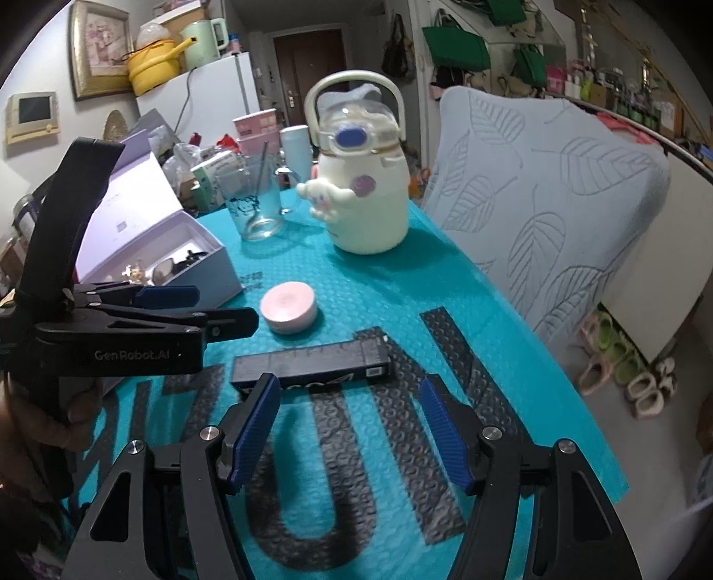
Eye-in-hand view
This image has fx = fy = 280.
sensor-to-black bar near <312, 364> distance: 0.189 m.
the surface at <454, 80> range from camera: 1.298 m.
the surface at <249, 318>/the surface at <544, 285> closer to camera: The surface at <249, 318>.
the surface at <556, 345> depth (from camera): 0.262 m.
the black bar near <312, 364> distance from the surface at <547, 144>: 0.404 m.
